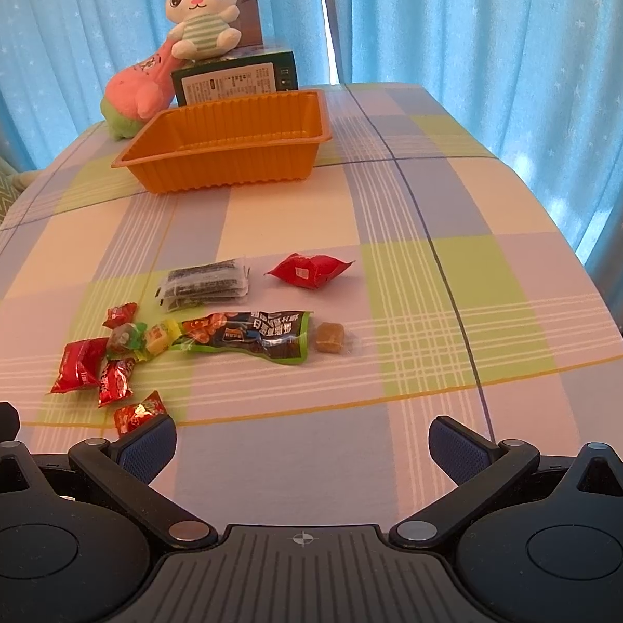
Operator: How wide does the hand have to open to take the small red packet located at (299, 269)? (Unit: millimeters) No need to be exact. Return JSON.
Robot: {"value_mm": 28}
Operator: Could you estimate how far the white rabbit plush located at (200, 7) is from the camera? (Unit: millimeters) No need to be exact. Return JSON.
Robot: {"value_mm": 452}
Operator: What is the true length of the small red packet located at (299, 269), not its size in pixels? (Unit: millimeters) No need to be exact. Return JSON.
Robot: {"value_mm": 59}
Operator: between the small red packet located at (299, 269) and the orange tray located at (209, 157) which is further from camera
Return JSON.
Robot: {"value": "orange tray"}
